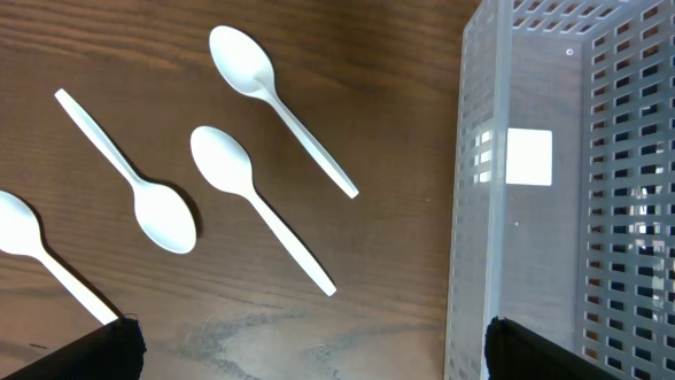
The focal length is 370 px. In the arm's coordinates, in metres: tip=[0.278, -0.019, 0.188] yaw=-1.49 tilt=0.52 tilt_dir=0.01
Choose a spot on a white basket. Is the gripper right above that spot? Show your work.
White basket: at (564, 248)
Going straight down, the gripper lands at: (298, 266)
Gap right in the picture ~ 0.214 m
Gap up in the picture ~ 0.016 m
Picture right, in the arm's axes = (cos(yaw), sin(yaw)) = (cos(-1.49), sin(-1.49)) = (0.081, -0.997)
Picture up, in the arm's axes = (-sin(yaw), cos(yaw)) = (0.997, 0.081)
Move = gap right * picture right + gap up * picture up = 0.214 * (0.081, -0.997) + 0.016 * (0.997, 0.081) = (0.033, -0.212) m
Goal = tip + move = (0.278, -0.019) + (0.033, -0.212) = (0.311, -0.231) m
Length of the move = sqrt(0.033**2 + (-0.212)**2) = 0.215 m
Lined up (within 0.02 m)? 0.215 >= 0.02, so no
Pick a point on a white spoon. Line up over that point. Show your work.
White spoon: at (219, 154)
Going straight down, the gripper lands at: (298, 266)
Gap right in the picture ~ -0.063 m
Gap up in the picture ~ 0.088 m
Picture right, in the arm's axes = (cos(yaw), sin(yaw)) = (cos(-1.49), sin(-1.49)) = (0.081, -0.997)
Picture up, in the arm's axes = (-sin(yaw), cos(yaw)) = (0.997, 0.081)
Move = gap right * picture right + gap up * picture up = -0.063 * (0.081, -0.997) + 0.088 * (0.997, 0.081) = (0.083, 0.070) m
Goal = tip + move = (0.278, -0.019) + (0.083, 0.070) = (0.361, 0.051) m
Length of the move = sqrt(0.083**2 + 0.070**2) = 0.109 m
Lined up before the move (within 0.02 m)? 0.109 >= 0.02, so no
